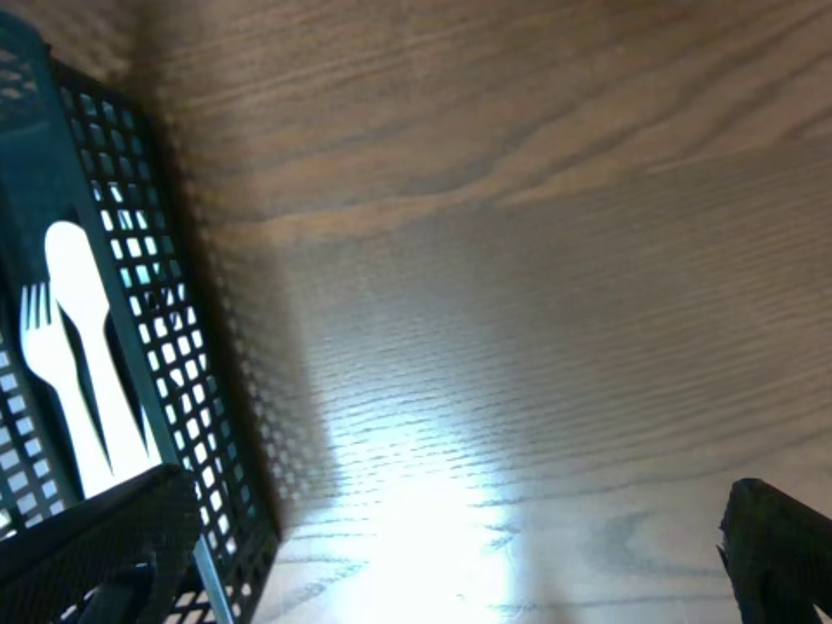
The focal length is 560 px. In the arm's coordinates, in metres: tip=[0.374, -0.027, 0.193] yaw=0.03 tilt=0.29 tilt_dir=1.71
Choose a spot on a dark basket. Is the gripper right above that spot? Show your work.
Dark basket: pixel (167, 347)
Where the gripper would land: (471, 321)
Offset right in the image ≈ -0.136 m
Offset up in the image ≈ -0.005 m
Image right, in the arm's axes = (cos(yaw), sin(yaw)) = (cos(0.03), sin(0.03)) = (1.000, 0.030)
Image up, in the arm's axes = (-sin(yaw), cos(yaw)) = (-0.030, 1.000)
Move = offset right × image right + offset up × image up = -0.136 × (1.000, 0.030) + (-0.005) × (-0.030, 1.000) = (-0.136, -0.009) m
Goal = tip + move = (0.374, -0.027) + (-0.136, -0.009) = (0.238, -0.036) m
Distance to move = √((-0.136)² + (-0.009)²) = 0.136 m
Lined up (within 0.02 m)? 0.136 ≥ 0.02, so no
